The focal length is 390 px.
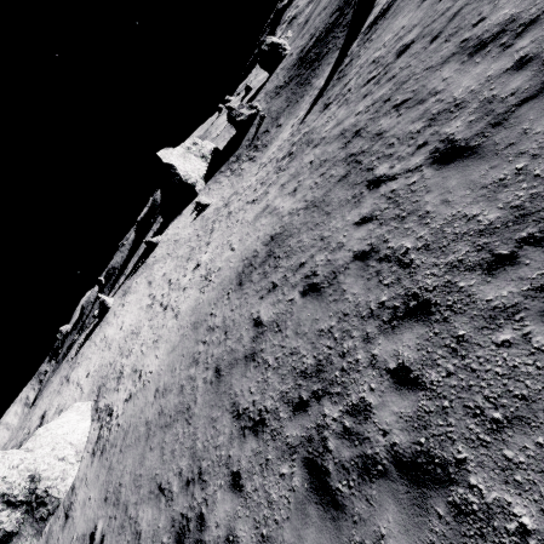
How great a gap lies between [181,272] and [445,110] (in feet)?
75.4

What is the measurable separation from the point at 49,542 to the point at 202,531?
10799 millimetres

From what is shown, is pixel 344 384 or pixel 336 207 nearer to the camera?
pixel 344 384

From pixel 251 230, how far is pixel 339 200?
8.03m

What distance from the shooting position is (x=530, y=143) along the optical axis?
5.58 m

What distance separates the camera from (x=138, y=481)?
38.8 ft

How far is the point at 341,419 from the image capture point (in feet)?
20.5

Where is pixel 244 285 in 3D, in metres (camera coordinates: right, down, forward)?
(-1.00, 0.40, 13.91)

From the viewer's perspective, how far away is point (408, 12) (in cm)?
1499

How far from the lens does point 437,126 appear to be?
26.4ft

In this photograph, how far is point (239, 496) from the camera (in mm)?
7485

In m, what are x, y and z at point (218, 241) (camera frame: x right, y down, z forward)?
(-3.40, -2.03, 24.46)

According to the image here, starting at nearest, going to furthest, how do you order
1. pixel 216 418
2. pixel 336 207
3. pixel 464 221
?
1. pixel 464 221
2. pixel 216 418
3. pixel 336 207

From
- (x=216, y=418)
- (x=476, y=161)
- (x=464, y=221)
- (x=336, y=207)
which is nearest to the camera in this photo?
(x=464, y=221)

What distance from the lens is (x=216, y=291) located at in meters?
16.7

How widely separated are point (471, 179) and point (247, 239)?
12.2 metres

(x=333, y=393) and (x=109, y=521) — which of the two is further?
(x=109, y=521)

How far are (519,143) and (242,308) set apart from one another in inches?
348

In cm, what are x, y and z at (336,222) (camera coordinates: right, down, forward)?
(166, -134, 1006)

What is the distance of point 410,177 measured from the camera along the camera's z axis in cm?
796

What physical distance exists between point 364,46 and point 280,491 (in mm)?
22469

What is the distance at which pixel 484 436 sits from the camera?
430 centimetres
